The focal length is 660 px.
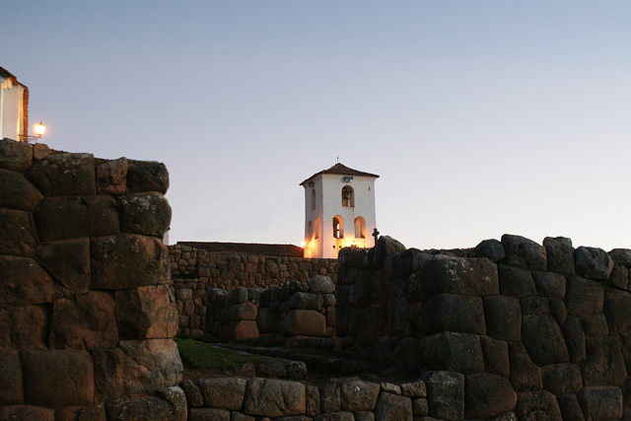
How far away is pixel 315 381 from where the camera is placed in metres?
7.65

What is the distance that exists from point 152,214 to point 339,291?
4.80 metres

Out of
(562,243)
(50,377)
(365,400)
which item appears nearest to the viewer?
(50,377)

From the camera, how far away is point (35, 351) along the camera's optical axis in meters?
5.65

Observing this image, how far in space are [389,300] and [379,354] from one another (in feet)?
2.43

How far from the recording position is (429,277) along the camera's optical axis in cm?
760

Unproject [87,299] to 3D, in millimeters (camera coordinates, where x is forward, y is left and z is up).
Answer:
(5863, 2041, -793)

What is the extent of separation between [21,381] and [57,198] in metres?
1.62

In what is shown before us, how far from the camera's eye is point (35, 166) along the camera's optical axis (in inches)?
236

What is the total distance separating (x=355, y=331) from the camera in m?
9.82

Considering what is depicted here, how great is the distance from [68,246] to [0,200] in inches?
27.9

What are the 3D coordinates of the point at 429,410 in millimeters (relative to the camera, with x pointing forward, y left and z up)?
(6945, -1206, -2120)

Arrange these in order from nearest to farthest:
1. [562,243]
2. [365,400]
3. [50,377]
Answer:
1. [50,377]
2. [365,400]
3. [562,243]

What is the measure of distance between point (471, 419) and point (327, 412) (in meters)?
1.68

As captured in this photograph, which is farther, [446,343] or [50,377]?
[446,343]

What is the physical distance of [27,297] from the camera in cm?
568

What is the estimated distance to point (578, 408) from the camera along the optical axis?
7.74 m

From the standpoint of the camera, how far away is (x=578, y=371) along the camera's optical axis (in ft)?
25.9

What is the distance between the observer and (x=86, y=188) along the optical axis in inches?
240

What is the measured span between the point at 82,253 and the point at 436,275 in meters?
3.84

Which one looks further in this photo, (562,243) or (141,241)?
(562,243)

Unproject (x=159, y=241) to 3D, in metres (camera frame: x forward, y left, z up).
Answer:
(6.28, 1.50, -0.29)
